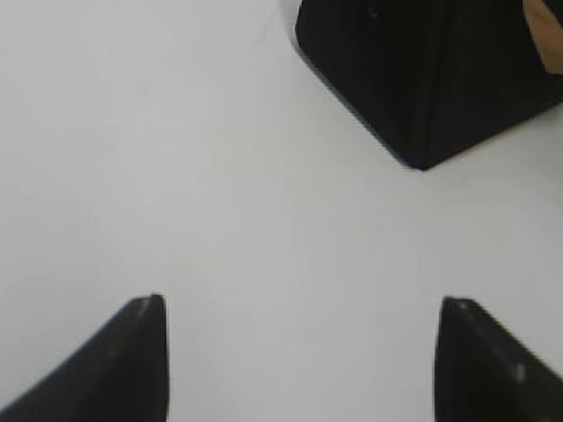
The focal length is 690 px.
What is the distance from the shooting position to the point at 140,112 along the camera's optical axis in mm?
459

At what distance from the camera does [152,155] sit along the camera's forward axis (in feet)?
1.436

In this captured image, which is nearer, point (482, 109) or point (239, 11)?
point (482, 109)

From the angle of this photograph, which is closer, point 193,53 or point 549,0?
point 549,0

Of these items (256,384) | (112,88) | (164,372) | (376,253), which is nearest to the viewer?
(164,372)

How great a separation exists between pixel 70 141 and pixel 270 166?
12.9 cm

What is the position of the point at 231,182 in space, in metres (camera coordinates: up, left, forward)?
(0.018, 0.031, 0.428)

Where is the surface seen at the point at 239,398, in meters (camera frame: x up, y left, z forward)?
(-0.093, 0.021, 0.349)

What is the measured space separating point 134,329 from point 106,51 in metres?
0.425

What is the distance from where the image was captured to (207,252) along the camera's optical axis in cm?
39.8

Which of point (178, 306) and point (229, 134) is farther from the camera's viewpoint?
point (229, 134)

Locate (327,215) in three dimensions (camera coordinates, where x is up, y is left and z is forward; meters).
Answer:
(-0.003, -0.028, 0.417)

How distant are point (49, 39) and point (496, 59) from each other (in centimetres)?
31.4

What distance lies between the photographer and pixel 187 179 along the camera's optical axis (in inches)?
16.84

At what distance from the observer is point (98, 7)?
1.711ft

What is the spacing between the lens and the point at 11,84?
1.540 feet

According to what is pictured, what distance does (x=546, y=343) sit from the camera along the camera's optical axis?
375mm

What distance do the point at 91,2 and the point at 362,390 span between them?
358 millimetres

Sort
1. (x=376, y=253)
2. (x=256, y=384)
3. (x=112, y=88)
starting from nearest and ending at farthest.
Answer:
(x=256, y=384) → (x=376, y=253) → (x=112, y=88)

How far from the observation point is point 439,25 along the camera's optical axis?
0.368 metres

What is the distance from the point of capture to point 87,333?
1.199 ft

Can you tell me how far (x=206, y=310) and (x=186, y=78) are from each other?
0.182 m

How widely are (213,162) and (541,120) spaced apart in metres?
0.228
